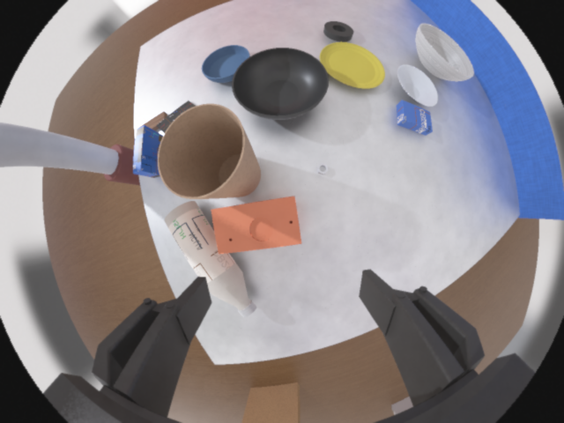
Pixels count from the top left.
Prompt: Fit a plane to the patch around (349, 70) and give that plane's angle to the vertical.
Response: ~90°

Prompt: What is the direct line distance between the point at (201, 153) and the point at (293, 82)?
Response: ~8.5 in

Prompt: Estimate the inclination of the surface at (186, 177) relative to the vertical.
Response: ~4°

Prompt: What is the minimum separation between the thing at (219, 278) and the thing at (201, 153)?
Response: ~1.6 in

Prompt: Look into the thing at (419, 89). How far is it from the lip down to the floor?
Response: ~1.1 in

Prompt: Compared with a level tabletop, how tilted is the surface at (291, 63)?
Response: ~49°

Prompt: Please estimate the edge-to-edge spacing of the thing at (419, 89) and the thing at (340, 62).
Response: ~1.1 in

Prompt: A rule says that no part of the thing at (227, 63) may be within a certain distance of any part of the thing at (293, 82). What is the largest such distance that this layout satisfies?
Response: ~0.5 in

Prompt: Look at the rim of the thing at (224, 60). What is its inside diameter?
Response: ~3.8 in

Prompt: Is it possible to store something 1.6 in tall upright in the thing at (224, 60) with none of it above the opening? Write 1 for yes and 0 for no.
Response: 0

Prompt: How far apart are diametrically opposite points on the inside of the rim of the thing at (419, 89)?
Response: ~4.2 in

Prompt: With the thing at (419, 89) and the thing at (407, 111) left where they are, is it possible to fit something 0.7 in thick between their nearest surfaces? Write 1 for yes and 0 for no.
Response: 0

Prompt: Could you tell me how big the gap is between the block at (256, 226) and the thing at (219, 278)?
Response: ~0.4 in

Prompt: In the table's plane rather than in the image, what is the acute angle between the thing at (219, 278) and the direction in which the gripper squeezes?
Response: ~57°

